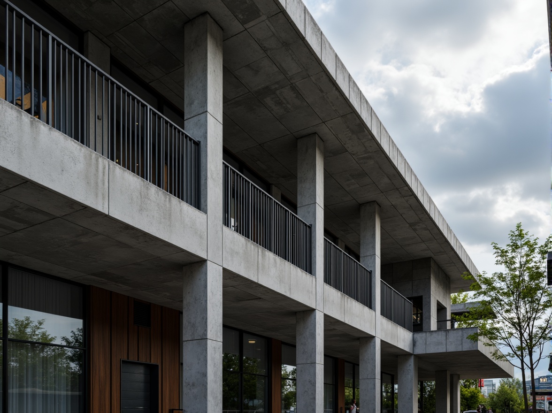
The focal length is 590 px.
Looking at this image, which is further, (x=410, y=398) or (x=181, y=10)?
(x=410, y=398)

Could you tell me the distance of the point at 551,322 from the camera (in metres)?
20.9

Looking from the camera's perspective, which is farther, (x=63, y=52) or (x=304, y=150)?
(x=304, y=150)

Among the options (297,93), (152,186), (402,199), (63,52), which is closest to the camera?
(152,186)

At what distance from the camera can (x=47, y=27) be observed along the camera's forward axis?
10.8 meters

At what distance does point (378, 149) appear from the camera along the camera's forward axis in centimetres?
1606

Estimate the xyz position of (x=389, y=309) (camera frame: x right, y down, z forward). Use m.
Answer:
(4.18, 3.81, 21.59)

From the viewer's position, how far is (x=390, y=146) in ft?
54.8

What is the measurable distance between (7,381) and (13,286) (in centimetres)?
170

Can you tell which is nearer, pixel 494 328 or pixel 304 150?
pixel 304 150

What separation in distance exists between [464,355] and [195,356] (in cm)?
1728

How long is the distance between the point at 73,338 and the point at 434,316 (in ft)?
62.2

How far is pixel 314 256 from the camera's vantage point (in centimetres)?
1503

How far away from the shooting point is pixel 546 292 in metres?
20.7

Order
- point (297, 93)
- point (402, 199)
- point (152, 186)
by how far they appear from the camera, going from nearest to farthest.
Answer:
point (152, 186), point (297, 93), point (402, 199)

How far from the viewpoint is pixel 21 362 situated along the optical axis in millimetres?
10930

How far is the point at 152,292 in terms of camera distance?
13.2 m

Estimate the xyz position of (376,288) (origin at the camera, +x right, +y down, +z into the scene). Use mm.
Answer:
(3365, 2738, 19594)

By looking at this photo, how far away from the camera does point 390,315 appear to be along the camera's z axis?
21.7 metres

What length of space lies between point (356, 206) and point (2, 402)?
13.1m

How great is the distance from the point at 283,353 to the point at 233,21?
13109 millimetres

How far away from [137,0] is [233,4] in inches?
67.2

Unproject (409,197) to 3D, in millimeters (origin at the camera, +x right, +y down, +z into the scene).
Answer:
(4416, -288, 19453)
